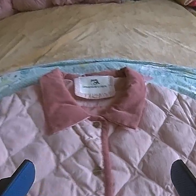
[request] I need to know: is the surface at (163, 182) over 0.5 m from the camera? Format: JSON
[reply] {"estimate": false}
[request] I need to know: is the surface at (104, 17) over 1.8 m from the camera? Format: JSON
[reply] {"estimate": false}
[request] I need to know: is the pink quilted jacket at pixel (75, 160) over 0.1 m from the camera? Format: JSON
[reply] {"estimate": true}
